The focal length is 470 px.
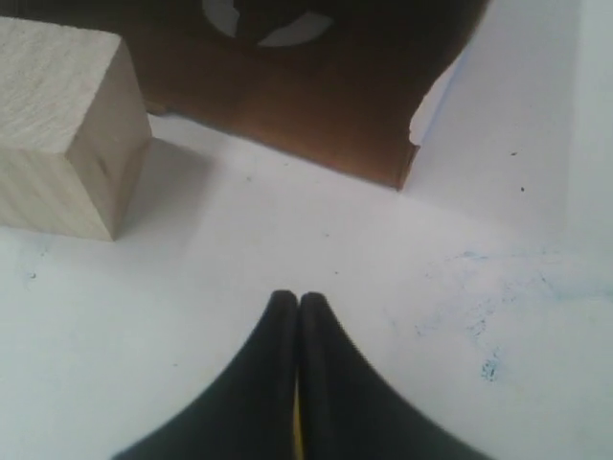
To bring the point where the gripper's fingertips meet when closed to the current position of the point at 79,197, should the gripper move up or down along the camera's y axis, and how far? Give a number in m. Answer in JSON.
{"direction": "up", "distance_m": 0.039}

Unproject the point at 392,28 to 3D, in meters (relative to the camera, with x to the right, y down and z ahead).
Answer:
(0.053, -0.112, 0.290)

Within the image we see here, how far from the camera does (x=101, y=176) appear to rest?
7.67 inches

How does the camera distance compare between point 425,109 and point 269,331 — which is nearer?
point 269,331

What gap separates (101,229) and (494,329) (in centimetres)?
17.7

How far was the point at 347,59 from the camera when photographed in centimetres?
27.9

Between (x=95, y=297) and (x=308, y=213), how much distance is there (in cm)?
10.3

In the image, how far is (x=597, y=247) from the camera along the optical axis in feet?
0.750

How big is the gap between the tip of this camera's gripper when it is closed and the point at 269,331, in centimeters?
1.9

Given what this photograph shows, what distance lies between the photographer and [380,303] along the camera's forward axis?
211 millimetres

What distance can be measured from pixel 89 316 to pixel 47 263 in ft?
0.109

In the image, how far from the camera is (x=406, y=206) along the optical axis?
23.7 cm

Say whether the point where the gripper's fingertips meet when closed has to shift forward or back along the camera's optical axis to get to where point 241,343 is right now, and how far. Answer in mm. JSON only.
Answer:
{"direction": "forward", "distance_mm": 78}

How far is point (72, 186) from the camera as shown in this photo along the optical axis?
0.182m

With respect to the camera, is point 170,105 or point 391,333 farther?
point 170,105

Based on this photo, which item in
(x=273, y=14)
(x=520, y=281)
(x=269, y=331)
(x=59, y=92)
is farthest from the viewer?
(x=273, y=14)

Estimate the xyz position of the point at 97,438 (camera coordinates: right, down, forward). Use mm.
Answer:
(-78, 85, 178)

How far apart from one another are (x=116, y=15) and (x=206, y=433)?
0.277 metres

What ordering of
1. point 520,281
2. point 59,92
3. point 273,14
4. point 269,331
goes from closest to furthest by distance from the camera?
point 269,331
point 59,92
point 520,281
point 273,14

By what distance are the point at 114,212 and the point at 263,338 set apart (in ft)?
0.452

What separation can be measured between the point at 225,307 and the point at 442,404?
0.098 m

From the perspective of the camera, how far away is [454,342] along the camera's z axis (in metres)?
0.204

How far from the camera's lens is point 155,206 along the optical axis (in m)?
0.229

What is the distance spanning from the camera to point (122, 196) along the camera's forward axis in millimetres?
218

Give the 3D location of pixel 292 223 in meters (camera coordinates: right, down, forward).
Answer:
(-0.006, 0.006, 0.228)

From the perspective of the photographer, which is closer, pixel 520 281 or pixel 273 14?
pixel 520 281

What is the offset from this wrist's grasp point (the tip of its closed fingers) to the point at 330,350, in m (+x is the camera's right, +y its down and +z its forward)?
(0.003, -0.007, -0.028)
